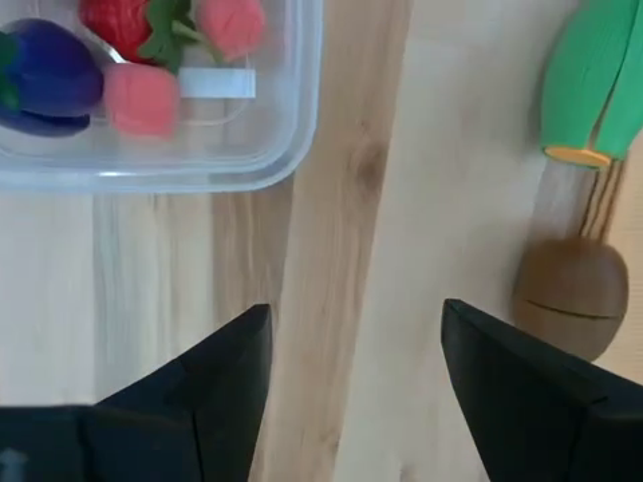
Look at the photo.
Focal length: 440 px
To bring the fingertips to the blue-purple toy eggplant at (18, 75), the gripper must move 9.5 cm left, 5.9 cm up and 3.5 cm forward.
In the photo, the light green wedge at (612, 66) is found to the right of the gripper.
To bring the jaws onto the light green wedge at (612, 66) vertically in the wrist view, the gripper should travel 6.4 cm up.
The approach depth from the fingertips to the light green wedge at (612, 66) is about 9.2 cm.
